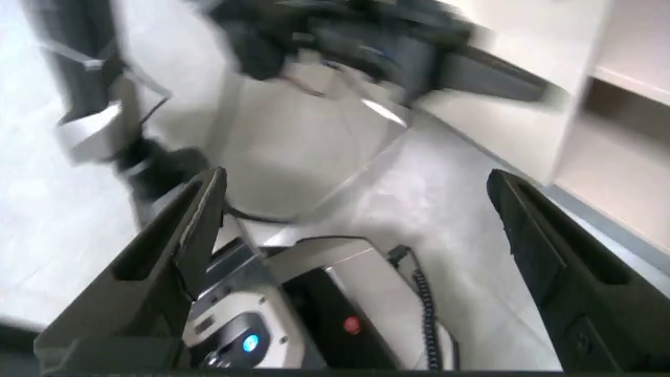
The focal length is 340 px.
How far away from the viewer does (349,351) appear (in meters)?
0.655

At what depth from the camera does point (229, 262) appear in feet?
1.769

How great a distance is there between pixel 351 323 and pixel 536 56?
57.5 cm

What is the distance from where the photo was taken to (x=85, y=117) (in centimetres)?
43.4

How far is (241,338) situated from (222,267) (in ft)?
0.365

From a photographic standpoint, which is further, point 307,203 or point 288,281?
point 307,203

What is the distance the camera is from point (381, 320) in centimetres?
69.0

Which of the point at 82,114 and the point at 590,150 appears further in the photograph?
the point at 590,150

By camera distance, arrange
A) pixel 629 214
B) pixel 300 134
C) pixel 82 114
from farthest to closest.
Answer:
pixel 300 134, pixel 629 214, pixel 82 114

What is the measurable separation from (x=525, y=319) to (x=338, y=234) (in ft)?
1.609

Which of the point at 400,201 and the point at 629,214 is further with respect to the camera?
the point at 400,201

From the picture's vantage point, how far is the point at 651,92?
431 millimetres

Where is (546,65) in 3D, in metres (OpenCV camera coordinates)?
(0.329, -0.190, 0.524)

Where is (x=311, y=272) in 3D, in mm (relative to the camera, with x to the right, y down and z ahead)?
(-51, 188, 760)

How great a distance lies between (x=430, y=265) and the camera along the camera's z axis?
2.745 ft

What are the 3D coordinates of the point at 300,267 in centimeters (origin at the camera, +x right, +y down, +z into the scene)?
(-7.4, 17.7, 76.4)

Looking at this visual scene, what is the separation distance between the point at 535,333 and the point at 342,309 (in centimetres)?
39.2

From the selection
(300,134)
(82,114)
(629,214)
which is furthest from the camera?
(300,134)

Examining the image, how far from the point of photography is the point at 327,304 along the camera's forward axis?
2.344 feet

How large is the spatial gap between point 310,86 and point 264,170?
242 millimetres

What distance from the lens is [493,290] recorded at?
0.758 m

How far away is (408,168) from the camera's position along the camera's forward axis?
3.268 feet

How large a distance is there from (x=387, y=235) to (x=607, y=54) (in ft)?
1.948
